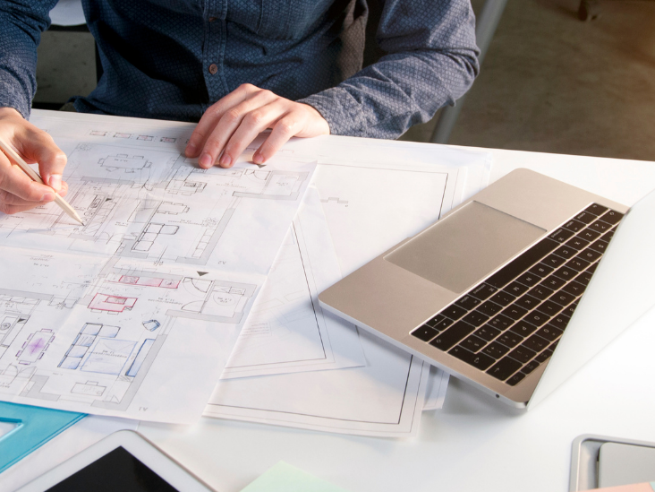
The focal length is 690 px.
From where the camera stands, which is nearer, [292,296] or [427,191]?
[292,296]

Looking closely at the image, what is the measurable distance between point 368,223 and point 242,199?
146 mm

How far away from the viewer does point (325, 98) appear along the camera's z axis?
952 millimetres

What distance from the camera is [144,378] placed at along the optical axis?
0.55 m

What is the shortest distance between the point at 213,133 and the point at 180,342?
344 mm

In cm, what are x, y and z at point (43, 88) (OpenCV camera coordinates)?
(-99, -55, 238)

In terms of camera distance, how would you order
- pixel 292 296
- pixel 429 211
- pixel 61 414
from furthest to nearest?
pixel 429 211 > pixel 292 296 > pixel 61 414

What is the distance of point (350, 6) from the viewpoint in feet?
3.87

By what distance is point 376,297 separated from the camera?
639 millimetres

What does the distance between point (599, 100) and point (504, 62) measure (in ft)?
1.47

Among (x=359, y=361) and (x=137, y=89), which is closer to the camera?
(x=359, y=361)

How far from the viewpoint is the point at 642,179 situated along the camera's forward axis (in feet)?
2.80

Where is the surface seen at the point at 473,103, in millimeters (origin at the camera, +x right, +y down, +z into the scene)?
(572, -558, 2740)

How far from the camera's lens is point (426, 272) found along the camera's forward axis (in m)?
0.67

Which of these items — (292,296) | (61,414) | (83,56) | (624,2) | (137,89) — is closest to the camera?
(61,414)

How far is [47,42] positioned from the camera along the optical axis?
8.15ft

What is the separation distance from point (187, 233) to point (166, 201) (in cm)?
7

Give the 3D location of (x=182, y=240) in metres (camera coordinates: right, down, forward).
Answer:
(-0.15, -0.01, 0.71)

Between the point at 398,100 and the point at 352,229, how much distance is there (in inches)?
13.5

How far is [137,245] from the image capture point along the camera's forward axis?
2.30 ft

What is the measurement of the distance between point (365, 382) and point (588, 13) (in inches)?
127

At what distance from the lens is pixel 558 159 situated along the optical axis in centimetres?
89

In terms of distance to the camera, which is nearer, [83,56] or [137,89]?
[137,89]
